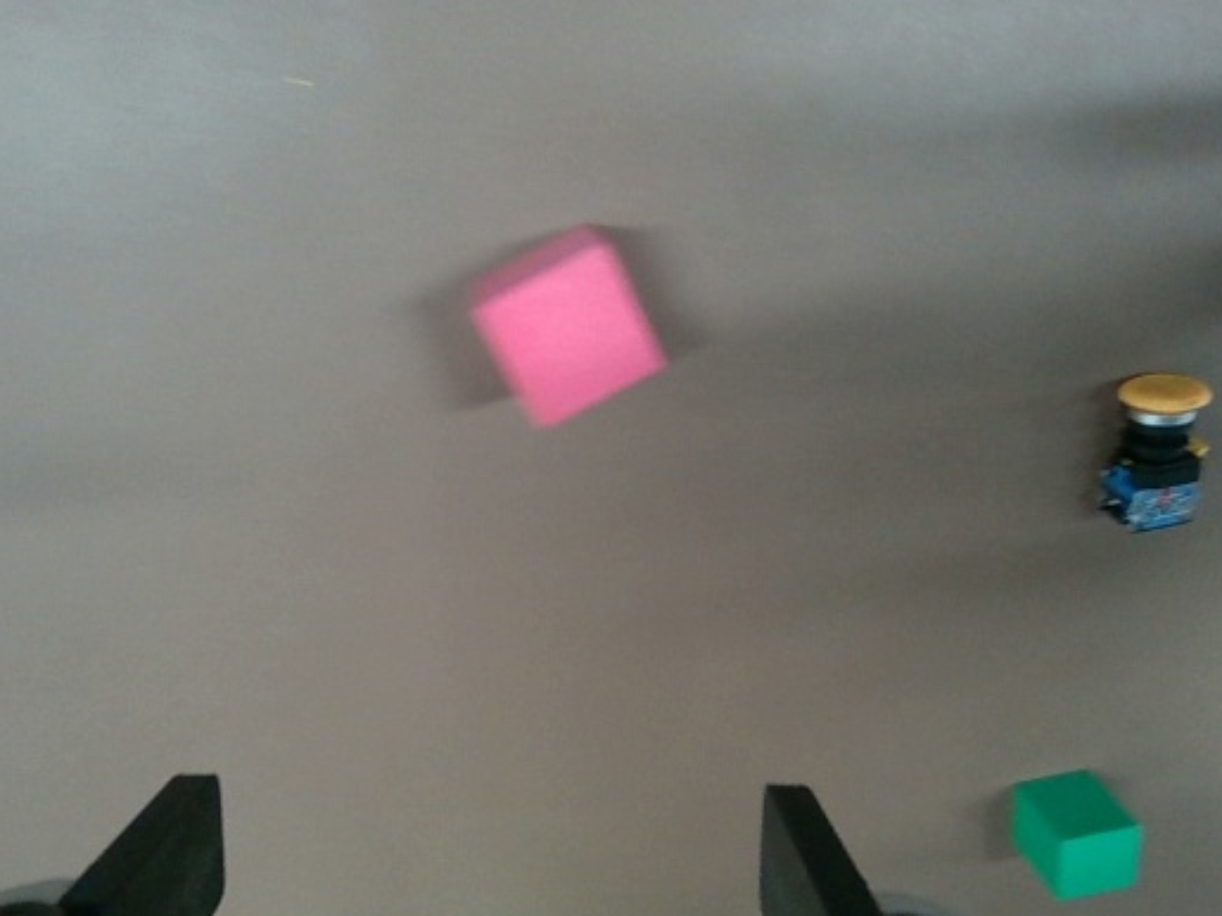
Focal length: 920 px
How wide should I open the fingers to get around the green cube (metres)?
About 0.070 meters
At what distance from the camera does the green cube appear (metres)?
About 0.536 meters
